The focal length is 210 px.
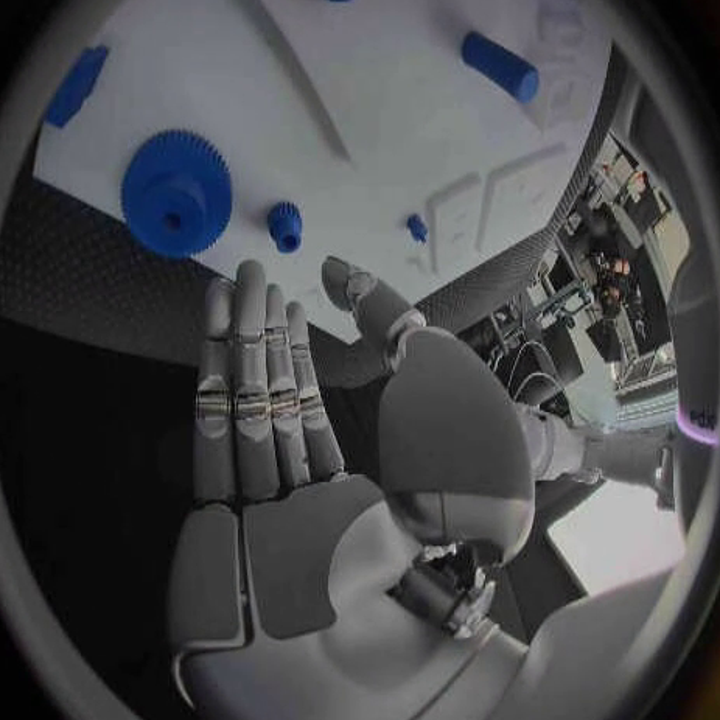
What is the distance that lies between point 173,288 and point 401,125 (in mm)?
181

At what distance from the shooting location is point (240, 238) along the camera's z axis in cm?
11.7

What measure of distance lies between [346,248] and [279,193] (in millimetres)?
73

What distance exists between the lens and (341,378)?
0.555 metres

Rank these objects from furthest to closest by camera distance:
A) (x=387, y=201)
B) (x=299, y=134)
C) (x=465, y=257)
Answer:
(x=465, y=257) > (x=387, y=201) > (x=299, y=134)

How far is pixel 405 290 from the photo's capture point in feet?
0.883

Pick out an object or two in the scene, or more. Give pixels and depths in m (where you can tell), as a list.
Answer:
- small blue peg (285, 224): 0.106 m
- blue gear (176, 192)

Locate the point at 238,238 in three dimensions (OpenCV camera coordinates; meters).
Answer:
(-0.080, -0.065, 0.116)

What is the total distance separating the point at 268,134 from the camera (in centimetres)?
7.3

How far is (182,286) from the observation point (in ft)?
0.405

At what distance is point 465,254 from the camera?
237 mm

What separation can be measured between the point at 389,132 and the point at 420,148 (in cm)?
3.0

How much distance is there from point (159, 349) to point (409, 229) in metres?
0.268

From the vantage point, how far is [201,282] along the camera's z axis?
0.131m

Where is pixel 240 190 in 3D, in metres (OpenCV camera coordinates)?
(-0.066, -0.076, 0.090)

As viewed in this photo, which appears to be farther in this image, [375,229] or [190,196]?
[375,229]

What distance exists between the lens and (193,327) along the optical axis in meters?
0.166

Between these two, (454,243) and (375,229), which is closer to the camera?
(375,229)
